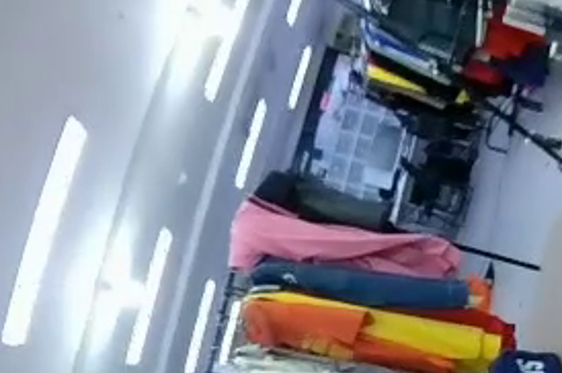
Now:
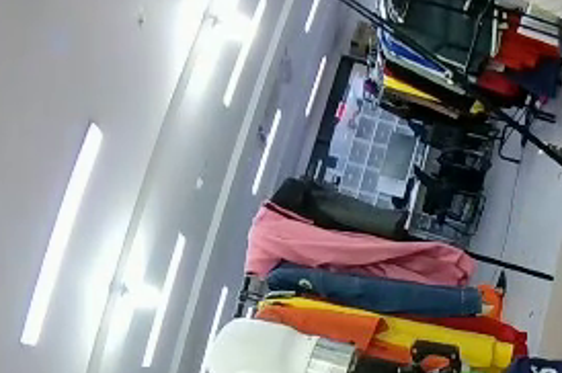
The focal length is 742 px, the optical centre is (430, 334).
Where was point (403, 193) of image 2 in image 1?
[390, 185]
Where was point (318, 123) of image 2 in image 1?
[303, 116]
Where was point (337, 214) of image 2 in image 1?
[322, 207]
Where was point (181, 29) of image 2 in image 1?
[162, 23]
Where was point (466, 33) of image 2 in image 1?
[451, 23]
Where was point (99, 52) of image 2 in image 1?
[81, 48]
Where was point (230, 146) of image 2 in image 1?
[215, 141]
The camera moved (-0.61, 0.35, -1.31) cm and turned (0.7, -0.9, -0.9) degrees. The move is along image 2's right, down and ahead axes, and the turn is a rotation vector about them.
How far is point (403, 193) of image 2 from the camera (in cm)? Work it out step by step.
Match in image 1: (390, 185)
Lens distortion: small
Without the rotation = (390, 185) rotated by (-0.7, 0.9, 0.9) degrees = (404, 194)
Shift in x = 404 - 403 = 1 px, too small to triangulate
Depth ≈ 548.8 cm
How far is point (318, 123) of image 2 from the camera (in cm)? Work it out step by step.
Match in image 1: (303, 116)
Lens distortion: too large to triangulate
Depth ≈ 550.6 cm
